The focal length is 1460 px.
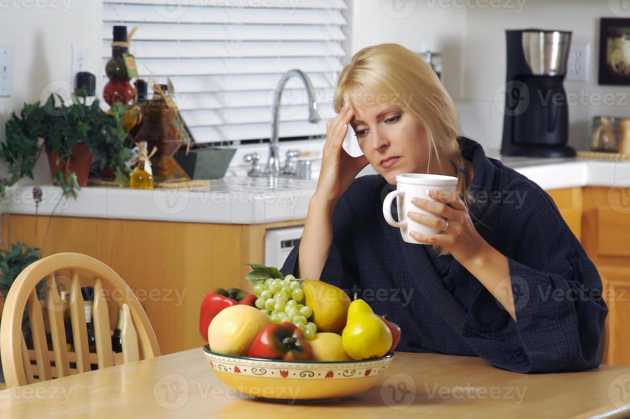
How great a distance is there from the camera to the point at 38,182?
397 cm

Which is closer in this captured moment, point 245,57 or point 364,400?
point 364,400

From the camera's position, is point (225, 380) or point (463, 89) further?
point (463, 89)

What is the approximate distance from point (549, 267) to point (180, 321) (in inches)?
64.8

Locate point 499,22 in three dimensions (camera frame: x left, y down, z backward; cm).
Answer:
(-85, -86, -671)

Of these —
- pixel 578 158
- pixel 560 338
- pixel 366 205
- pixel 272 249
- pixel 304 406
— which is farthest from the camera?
pixel 578 158

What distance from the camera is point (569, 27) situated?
6393mm

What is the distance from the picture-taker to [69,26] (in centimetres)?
407

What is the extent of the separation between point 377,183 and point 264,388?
110 cm

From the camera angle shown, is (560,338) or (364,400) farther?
(560,338)

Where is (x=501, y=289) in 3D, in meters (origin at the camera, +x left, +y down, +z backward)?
(-0.28, 0.12, -2.17)

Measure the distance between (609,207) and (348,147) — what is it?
3.79ft

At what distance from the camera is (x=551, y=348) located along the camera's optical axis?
6.94 ft

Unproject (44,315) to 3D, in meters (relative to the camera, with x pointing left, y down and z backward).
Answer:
(0.68, 0.26, -3.65)

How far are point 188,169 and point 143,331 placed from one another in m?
2.00

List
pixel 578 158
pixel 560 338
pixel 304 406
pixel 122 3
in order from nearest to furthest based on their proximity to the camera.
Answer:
1. pixel 304 406
2. pixel 560 338
3. pixel 122 3
4. pixel 578 158

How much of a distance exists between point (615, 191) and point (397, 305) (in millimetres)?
2937

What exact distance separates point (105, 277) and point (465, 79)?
4.68 metres

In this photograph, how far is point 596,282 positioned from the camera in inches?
90.0

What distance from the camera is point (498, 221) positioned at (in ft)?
8.12

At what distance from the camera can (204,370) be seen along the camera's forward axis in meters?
2.07

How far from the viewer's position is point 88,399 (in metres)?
1.78

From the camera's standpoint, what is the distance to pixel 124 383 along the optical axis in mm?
1912
